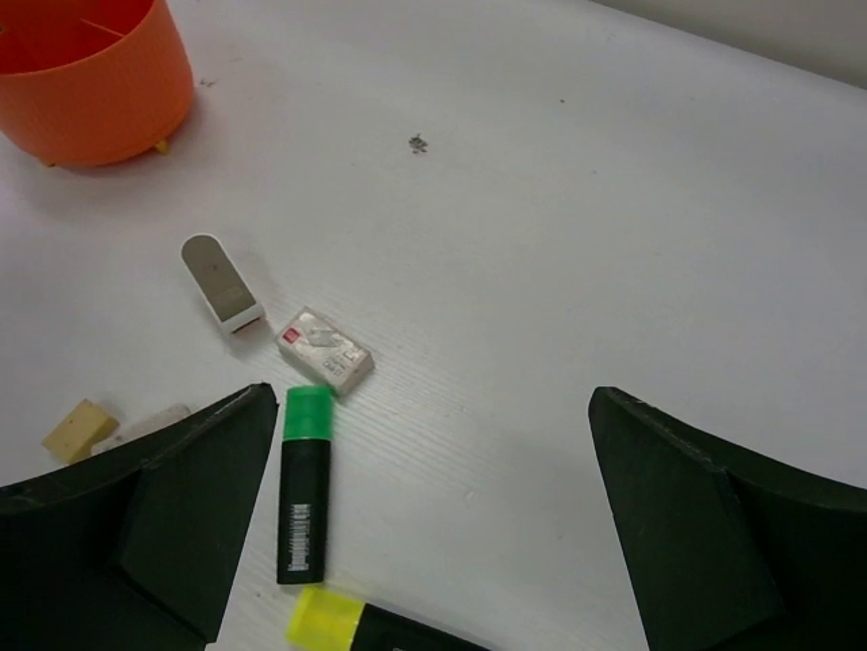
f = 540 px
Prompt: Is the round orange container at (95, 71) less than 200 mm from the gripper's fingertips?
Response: No.

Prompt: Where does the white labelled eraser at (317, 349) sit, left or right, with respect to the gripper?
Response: Left.

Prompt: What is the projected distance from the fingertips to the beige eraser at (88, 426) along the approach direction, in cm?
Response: 7.0 cm.

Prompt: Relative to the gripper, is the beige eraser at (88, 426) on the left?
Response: Yes.

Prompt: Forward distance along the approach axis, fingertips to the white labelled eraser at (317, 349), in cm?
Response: 11.6 cm.

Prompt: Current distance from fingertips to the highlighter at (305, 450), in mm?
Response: 164 mm.

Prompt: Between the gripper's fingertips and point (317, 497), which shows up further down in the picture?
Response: Point (317, 497).

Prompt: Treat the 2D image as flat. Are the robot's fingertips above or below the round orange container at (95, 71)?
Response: Below.

